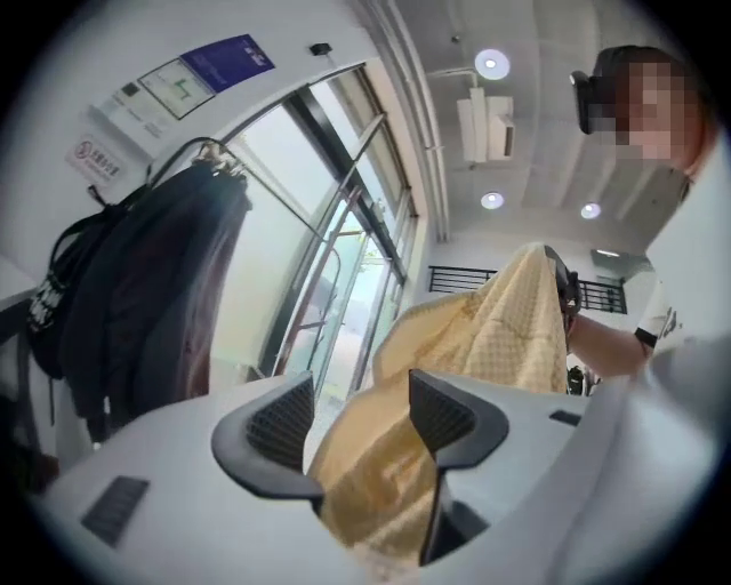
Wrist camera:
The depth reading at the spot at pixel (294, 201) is 1.25 metres.
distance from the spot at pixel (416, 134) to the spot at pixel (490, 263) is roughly 3.67 metres
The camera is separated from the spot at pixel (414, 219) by 4.26 metres.
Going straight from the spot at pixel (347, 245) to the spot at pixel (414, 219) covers 3.07 metres.
